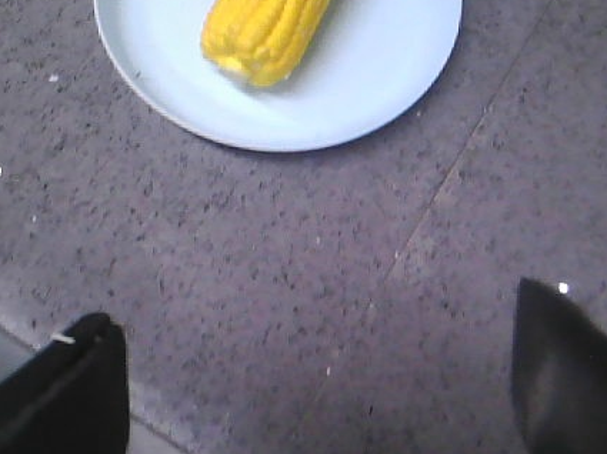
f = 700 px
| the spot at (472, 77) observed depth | 36.0 centimeters |
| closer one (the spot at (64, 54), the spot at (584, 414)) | the spot at (584, 414) |
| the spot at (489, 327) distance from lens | 32.5 centimeters |
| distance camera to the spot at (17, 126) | 34.0 centimeters |
